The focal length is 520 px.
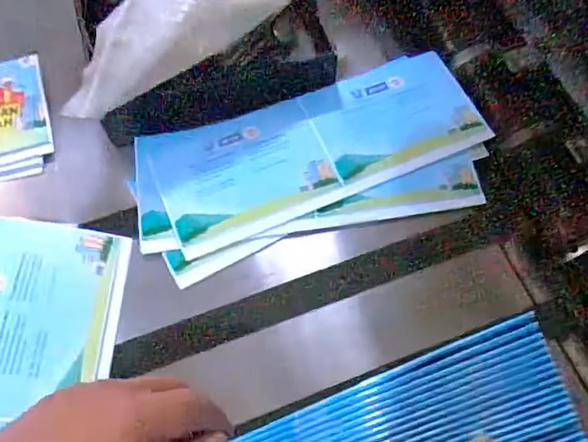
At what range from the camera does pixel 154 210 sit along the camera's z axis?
465mm

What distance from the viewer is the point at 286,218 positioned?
46.9cm

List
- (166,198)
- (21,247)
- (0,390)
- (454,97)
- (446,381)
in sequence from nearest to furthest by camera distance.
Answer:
(446,381) → (0,390) → (21,247) → (166,198) → (454,97)

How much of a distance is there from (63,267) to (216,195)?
0.462 ft

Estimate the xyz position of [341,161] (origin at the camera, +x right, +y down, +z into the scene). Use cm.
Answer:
(4.3, -5.5, 48.5)

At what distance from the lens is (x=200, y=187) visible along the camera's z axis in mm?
476

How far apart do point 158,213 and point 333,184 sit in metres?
0.159

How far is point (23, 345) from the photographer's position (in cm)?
38.7

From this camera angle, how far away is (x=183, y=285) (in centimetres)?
44.4

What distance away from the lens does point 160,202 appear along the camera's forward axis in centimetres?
46.7

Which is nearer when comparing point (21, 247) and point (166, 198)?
point (21, 247)

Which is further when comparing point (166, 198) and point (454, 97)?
point (454, 97)

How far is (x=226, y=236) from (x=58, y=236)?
13.9 centimetres

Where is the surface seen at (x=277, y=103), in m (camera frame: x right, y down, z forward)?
(-0.016, -0.114, 0.509)

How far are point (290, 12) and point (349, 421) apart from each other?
35.6 cm

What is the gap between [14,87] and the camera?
516mm

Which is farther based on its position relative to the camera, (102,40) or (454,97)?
(454,97)

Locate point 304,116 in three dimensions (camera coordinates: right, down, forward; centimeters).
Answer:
(1.0, -10.0, 50.2)

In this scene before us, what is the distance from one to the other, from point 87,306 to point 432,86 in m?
0.379

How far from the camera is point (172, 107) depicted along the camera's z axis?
0.469 metres

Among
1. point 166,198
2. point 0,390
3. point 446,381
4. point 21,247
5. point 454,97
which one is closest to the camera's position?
point 446,381

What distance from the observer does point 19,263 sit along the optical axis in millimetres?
416

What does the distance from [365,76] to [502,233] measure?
20.9 cm
